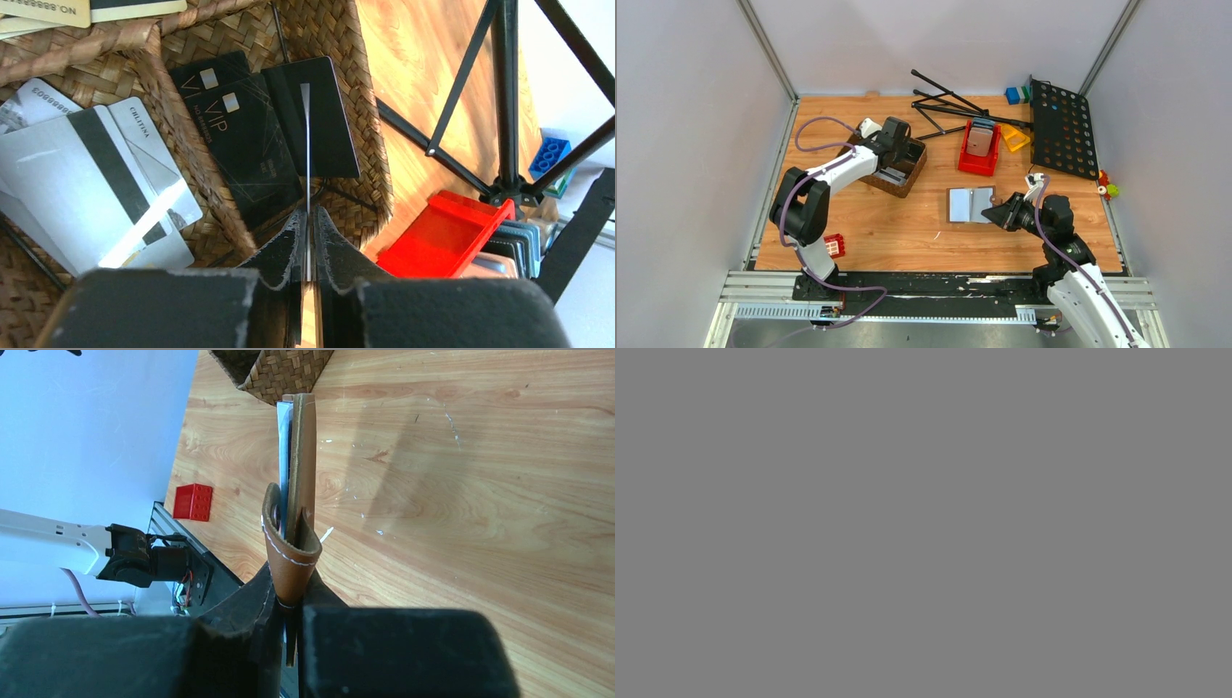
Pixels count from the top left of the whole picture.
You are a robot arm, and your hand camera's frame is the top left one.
In this image, the basket located at (348, 43) sits on the gripper's right.
Measured along the approach axis, the fingertips are short of the basket located at (348, 43) by 3.0 inches.
